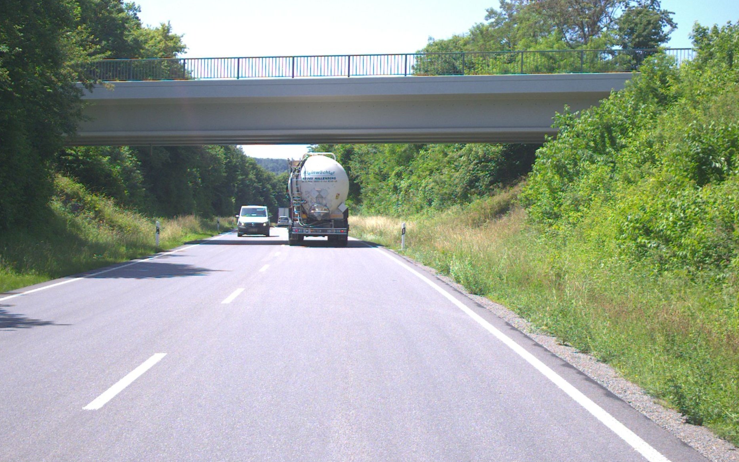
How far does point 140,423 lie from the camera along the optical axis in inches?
379

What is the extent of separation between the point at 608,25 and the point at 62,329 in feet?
214

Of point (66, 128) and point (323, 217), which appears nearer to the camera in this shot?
point (66, 128)

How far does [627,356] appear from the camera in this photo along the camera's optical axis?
14.2 metres

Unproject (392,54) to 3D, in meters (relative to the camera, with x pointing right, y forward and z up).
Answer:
(1.01, 59.59, 7.65)

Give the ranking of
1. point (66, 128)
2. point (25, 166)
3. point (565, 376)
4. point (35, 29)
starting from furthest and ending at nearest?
point (66, 128) → point (25, 166) → point (35, 29) → point (565, 376)

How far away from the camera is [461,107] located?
6015 cm

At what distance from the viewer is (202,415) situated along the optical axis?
1001 centimetres

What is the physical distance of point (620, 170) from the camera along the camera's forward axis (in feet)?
140

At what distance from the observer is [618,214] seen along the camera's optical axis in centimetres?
3930

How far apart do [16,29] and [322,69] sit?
900 inches

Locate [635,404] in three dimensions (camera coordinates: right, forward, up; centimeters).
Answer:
(210, 1079, -136)

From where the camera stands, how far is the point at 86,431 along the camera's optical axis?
9346 millimetres

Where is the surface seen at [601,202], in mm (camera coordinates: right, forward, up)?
(7303, 42922, 902)

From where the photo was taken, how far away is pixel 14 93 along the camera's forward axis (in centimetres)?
4211

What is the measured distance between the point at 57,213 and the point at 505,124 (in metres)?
19.5

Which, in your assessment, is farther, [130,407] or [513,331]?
[513,331]

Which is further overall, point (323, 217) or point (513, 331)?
point (323, 217)

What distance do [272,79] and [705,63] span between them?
788 inches

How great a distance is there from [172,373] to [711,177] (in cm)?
2099

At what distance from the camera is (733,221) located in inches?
1013

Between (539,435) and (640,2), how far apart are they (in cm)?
7250

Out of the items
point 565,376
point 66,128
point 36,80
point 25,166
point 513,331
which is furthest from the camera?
point 66,128
